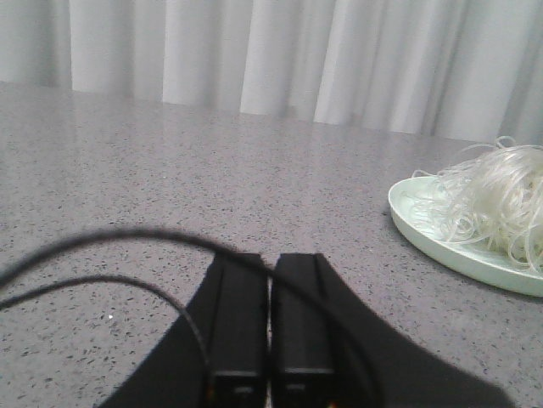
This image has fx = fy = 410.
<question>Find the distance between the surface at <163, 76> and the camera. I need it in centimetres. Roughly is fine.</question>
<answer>68 cm</answer>
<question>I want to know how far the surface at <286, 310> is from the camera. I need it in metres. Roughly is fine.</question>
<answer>0.09 m</answer>
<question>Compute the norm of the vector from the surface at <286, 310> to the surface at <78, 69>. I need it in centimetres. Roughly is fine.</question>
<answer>72 cm</answer>
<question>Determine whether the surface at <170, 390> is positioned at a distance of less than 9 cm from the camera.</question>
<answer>Yes</answer>
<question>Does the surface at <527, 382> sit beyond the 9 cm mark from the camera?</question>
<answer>Yes</answer>
